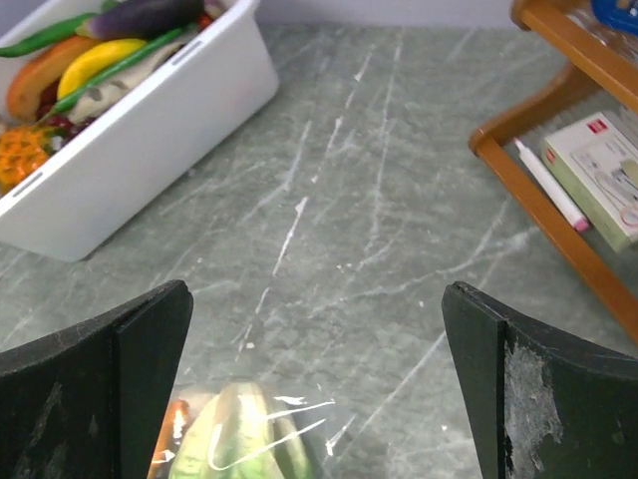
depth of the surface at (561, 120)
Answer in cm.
Roughly 42.8 centimetres
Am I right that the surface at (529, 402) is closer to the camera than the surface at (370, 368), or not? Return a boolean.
True
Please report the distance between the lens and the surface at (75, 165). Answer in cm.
Roughly 45.5 centimetres
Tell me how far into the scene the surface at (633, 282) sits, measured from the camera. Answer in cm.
Roughly 34.3 centimetres
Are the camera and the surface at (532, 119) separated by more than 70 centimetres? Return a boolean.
False
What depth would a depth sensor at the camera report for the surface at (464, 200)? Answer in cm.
Roughly 43.5 centimetres
